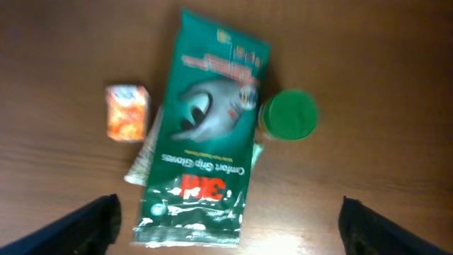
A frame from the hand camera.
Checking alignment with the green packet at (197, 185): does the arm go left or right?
Hmm, left.
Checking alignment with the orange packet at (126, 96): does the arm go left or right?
Hmm, left.
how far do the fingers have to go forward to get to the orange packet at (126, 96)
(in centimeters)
About 23.8 cm, forward only.
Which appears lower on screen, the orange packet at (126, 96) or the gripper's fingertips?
In the camera image, the gripper's fingertips appear lower than the orange packet at (126, 96).
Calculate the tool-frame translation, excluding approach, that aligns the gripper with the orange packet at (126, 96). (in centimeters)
The gripper should go 14.0 cm to the left and 2.4 cm down.
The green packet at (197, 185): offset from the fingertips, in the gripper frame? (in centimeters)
The fingertips will meet the green packet at (197, 185) after a gripper-frame move of 3.6 cm to the left, 11.7 cm down and 16.3 cm forward.
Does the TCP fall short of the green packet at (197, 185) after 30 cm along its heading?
No.
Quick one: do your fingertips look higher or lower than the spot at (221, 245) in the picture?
In the picture, the fingertips appear higher than the spot at (221, 245).
